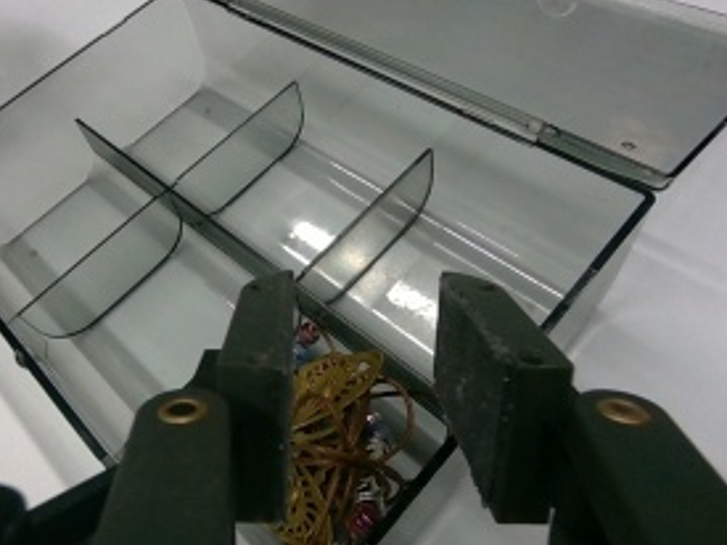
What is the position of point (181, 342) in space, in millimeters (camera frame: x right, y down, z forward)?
(-58, 22, 177)

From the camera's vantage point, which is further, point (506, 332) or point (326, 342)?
point (326, 342)

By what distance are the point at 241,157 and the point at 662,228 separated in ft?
0.446

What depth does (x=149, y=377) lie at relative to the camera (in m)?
0.171

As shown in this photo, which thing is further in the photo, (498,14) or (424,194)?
(498,14)

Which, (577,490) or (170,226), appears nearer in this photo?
(577,490)

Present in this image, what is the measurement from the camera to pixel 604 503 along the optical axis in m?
0.059

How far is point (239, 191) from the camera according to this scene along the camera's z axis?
0.207 metres

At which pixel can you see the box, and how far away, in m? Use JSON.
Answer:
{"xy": [157, 205], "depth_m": 0.179}

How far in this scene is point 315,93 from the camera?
0.698ft

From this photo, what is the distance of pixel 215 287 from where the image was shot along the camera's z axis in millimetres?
186

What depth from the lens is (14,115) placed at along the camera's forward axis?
7.31 inches

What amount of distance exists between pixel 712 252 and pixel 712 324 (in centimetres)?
2.4

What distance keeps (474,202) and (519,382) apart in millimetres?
129

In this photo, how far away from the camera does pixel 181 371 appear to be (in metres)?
0.171

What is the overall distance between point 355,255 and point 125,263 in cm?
7.5

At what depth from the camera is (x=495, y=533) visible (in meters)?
0.140

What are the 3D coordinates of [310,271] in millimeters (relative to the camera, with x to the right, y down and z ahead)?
(-15, 0, 157)
